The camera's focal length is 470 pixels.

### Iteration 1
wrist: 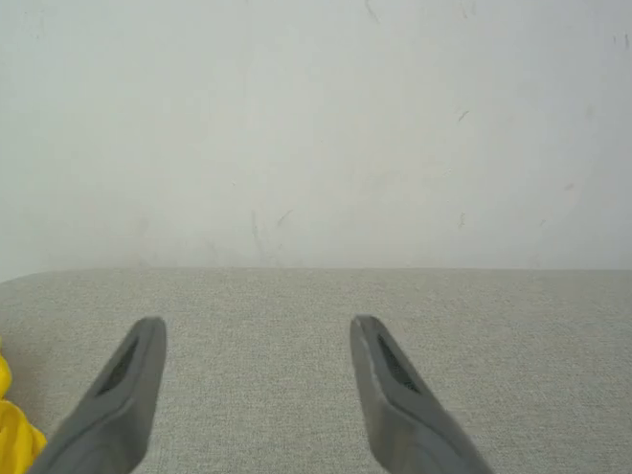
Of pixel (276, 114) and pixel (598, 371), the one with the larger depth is pixel (276, 114).
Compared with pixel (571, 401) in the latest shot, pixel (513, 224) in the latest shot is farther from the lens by 0.334 m.
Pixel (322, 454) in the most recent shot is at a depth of 0.259 m.

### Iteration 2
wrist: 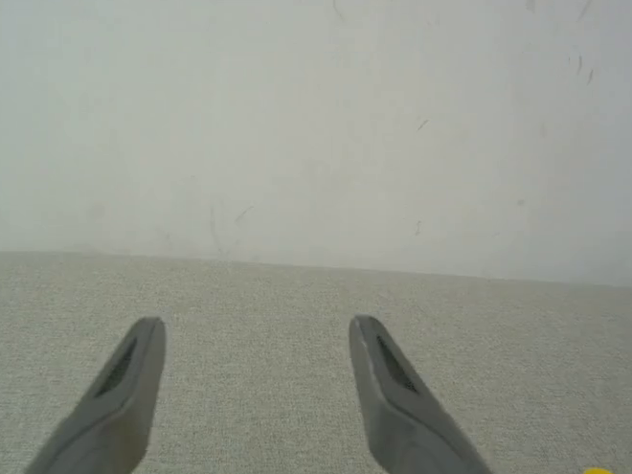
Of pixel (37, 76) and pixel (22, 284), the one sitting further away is pixel (37, 76).
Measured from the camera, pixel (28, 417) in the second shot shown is 0.243 m away.
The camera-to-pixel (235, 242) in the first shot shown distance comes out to 0.617 m.
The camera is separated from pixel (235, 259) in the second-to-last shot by 0.629 m.
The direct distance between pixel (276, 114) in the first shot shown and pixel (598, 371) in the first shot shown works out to 0.393 m.
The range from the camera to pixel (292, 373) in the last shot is 0.300 m.
